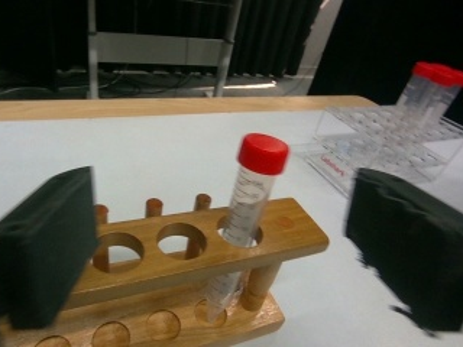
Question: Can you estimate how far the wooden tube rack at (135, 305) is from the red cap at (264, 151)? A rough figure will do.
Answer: 0.12 m

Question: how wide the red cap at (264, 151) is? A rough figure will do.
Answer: 0.02 m

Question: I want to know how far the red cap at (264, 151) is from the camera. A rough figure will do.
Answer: 0.13 m

